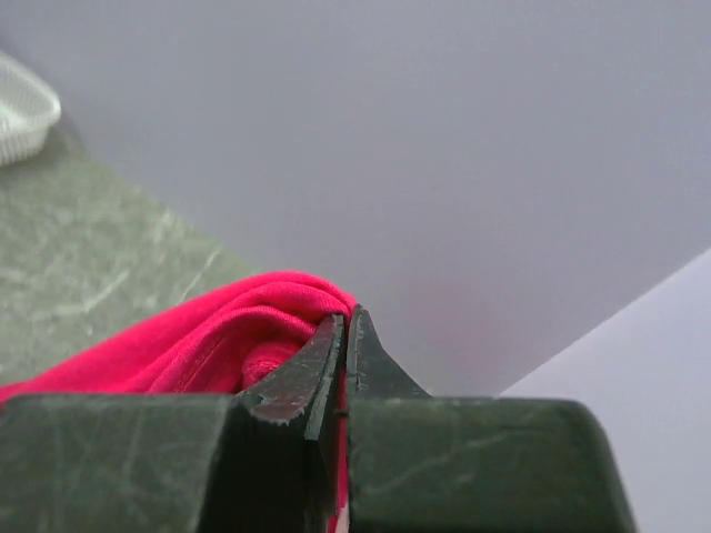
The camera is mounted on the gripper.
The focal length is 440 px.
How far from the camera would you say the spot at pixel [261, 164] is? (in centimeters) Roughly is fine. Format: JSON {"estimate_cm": 74}
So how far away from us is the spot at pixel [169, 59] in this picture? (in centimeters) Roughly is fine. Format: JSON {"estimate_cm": 70}
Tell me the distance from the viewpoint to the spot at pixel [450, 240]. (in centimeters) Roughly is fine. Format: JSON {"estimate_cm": 70}
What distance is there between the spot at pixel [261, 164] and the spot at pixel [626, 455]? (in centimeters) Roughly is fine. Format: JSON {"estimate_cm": 66}
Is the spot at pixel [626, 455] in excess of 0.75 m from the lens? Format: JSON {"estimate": false}
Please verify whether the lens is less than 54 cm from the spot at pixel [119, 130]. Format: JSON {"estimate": false}
